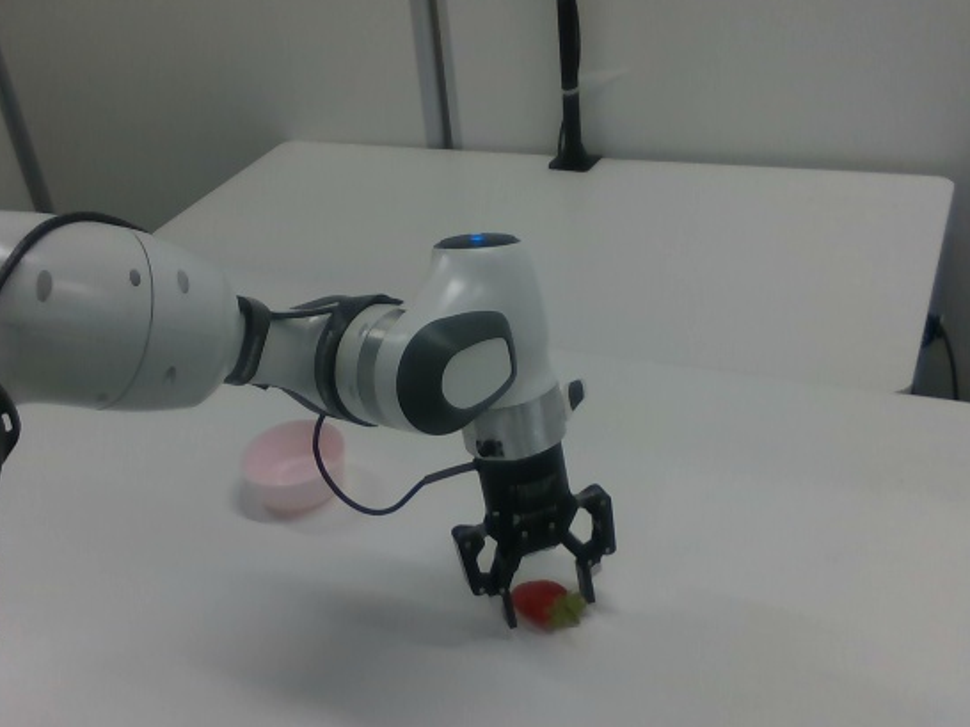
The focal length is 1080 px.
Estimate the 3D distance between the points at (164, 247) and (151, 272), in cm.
2.4
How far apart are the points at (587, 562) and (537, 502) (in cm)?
9.8
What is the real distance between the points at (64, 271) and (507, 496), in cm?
43.9
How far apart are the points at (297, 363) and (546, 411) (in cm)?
20.3
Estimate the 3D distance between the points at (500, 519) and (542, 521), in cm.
3.9
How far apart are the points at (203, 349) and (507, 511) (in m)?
0.36
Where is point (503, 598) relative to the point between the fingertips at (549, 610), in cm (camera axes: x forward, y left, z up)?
-2.3, 4.4, 1.6
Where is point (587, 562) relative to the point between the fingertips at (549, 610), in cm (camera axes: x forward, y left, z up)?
-2.2, -3.0, 4.7
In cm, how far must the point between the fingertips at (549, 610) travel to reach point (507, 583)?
6.1
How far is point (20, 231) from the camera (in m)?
0.58
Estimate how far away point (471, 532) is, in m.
0.93
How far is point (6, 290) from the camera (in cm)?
56.1
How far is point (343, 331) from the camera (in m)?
0.82
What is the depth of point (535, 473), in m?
0.89
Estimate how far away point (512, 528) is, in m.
0.93
